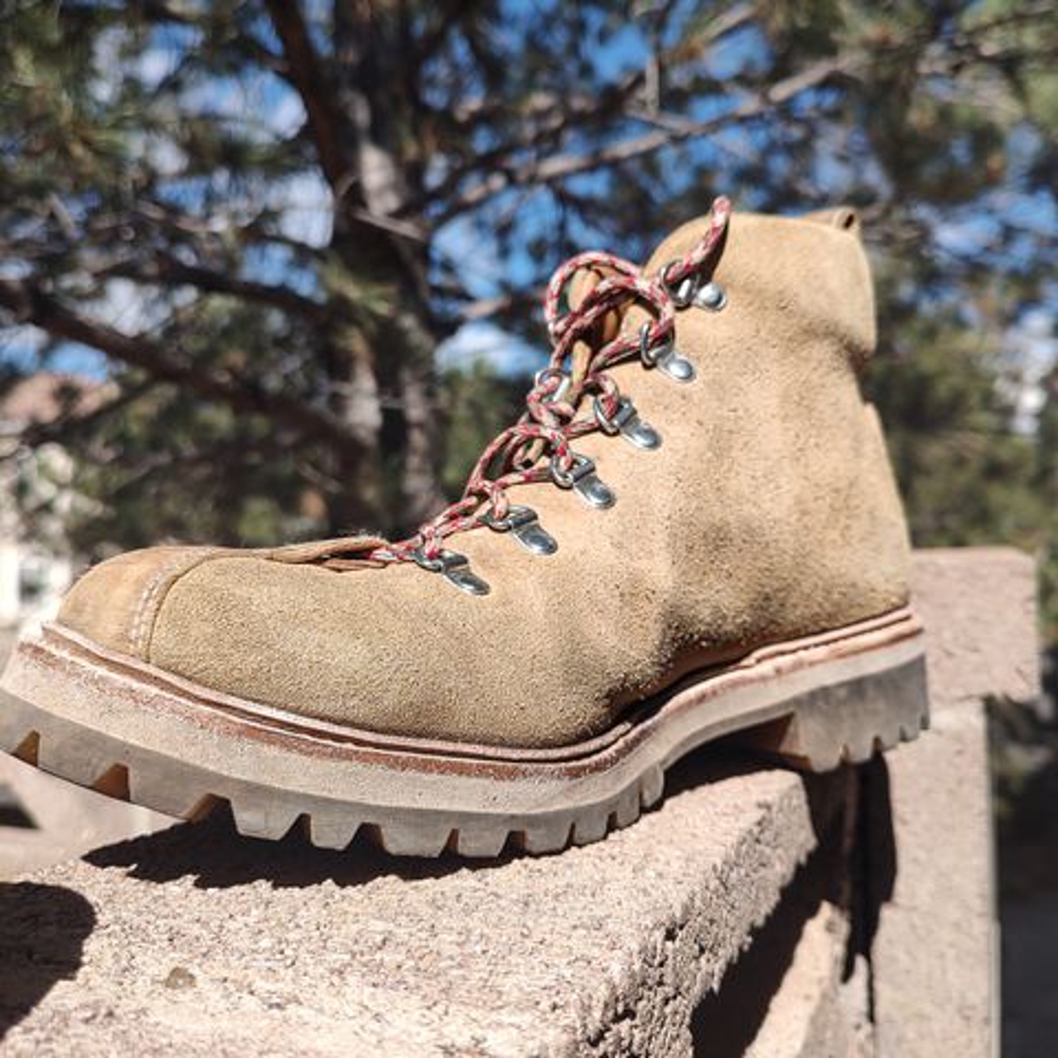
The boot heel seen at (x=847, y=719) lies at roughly 65.5 centimeters from the camera.
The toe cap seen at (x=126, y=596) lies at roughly 48.7 centimeters from the camera.
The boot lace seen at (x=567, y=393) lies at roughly 62.1 centimeters from the camera.
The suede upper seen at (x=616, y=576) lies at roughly 57.2 centimeters from the camera.
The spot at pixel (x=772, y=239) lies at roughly 65.0 centimeters from the camera.
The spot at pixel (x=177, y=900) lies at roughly 48.8 centimeters from the camera.
